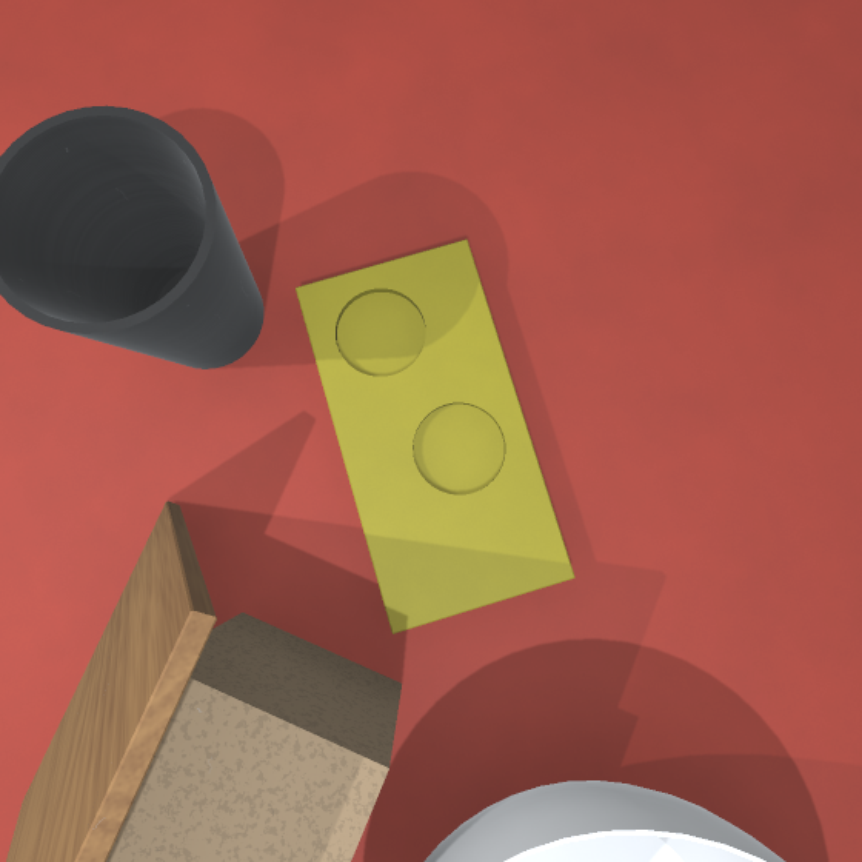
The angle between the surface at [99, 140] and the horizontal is 83°.
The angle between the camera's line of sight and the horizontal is 83°.
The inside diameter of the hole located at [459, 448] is 4 centimetres.
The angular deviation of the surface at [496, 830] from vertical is 4°.
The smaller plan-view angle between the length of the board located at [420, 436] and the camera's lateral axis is 73°.
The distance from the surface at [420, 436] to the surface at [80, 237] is 14 centimetres.
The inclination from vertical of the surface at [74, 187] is 7°.
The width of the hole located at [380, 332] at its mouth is 4 centimetres.
